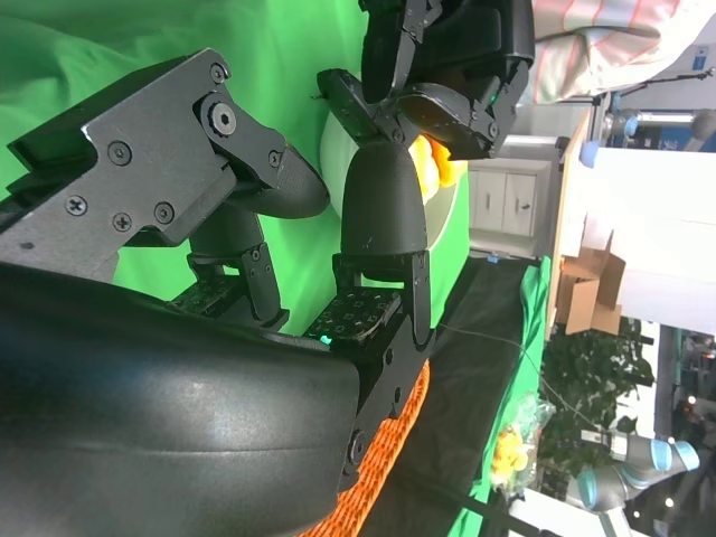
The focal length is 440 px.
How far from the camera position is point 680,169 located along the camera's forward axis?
86.87 inches

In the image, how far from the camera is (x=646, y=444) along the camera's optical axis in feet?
3.790

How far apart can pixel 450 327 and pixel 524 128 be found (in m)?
1.826

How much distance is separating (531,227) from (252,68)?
7.542ft

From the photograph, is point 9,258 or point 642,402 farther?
point 642,402

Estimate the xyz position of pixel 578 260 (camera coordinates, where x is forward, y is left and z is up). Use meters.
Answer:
(2.475, -1.231, 0.043)

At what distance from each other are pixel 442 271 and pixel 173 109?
0.691m

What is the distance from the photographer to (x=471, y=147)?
0.752ft

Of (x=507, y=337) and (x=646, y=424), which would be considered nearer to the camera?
(x=507, y=337)

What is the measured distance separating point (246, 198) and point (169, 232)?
0.036 m

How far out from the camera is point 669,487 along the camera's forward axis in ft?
16.246

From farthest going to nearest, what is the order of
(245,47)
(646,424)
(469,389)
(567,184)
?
(646,424), (567,184), (469,389), (245,47)

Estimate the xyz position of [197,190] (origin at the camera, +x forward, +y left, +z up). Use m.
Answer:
(0.100, 0.038, 0.018)

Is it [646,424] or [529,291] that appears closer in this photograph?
[529,291]

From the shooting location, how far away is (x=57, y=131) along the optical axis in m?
0.082

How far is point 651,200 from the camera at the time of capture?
2.329 m

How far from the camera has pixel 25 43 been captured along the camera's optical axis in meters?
0.202

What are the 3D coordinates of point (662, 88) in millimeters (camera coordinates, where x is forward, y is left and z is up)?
(3552, -2471, 1477)

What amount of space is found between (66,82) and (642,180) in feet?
8.835

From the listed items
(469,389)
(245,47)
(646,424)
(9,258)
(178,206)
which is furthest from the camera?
(646,424)

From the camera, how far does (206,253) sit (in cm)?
16.0

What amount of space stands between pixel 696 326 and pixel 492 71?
3007mm

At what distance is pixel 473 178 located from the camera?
8.121 ft
